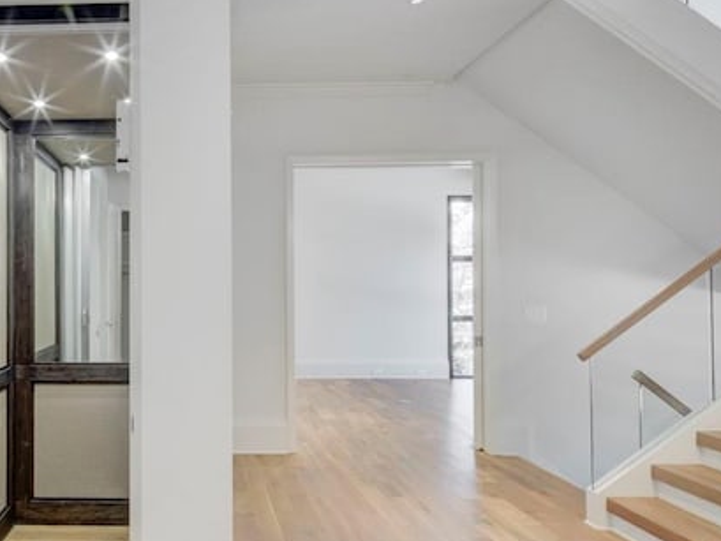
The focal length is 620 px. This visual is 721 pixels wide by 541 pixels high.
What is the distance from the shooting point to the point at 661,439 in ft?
11.4

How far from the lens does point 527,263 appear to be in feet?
15.7

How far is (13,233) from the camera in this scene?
3.02m

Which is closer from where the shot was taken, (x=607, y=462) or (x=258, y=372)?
(x=607, y=462)

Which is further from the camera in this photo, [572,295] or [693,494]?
[572,295]

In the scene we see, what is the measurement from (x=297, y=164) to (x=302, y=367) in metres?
4.23

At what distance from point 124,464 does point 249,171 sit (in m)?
2.36

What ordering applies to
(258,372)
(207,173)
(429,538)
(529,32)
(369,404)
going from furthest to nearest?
(369,404), (258,372), (529,32), (429,538), (207,173)

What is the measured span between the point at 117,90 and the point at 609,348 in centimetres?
320

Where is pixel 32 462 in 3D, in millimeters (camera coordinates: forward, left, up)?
(3155, 1692, -992)

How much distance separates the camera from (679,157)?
406 centimetres

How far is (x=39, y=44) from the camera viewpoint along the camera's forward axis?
8.19ft

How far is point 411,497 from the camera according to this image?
371 centimetres

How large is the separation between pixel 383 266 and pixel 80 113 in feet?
19.3

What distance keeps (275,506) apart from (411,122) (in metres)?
2.91

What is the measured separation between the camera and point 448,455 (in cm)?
467

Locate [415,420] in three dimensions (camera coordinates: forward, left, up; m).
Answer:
(5.89, -0.52, -1.43)

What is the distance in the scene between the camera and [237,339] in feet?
15.3

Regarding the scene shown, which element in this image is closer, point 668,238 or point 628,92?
point 628,92

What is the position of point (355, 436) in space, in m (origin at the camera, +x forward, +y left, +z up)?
(5.24, 0.05, -1.41)

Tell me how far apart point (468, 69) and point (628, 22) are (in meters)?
1.27

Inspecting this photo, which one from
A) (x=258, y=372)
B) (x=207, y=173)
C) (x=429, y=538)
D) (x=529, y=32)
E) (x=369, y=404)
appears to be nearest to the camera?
(x=207, y=173)

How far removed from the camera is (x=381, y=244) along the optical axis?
8636mm
